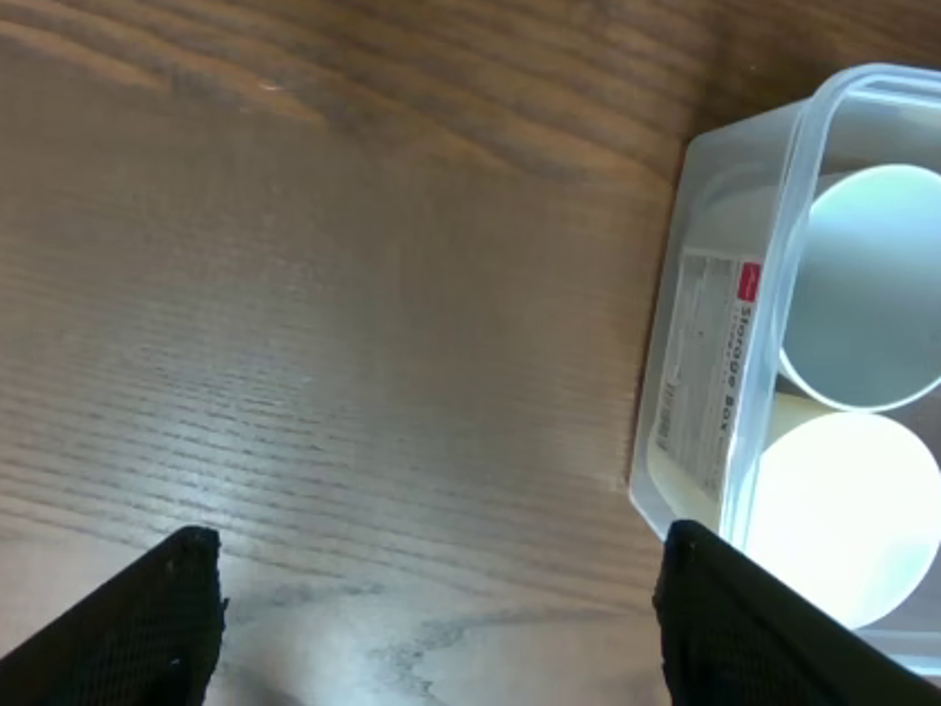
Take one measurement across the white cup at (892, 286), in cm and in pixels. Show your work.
True span ≈ 7.6 cm
Opposite edges: (867, 412), (917, 168)
Apparent span = √((917 − 867)² + (412 − 168)²) = 249 px
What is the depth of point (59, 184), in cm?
27.0
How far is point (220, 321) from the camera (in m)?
0.285
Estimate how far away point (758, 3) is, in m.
0.298
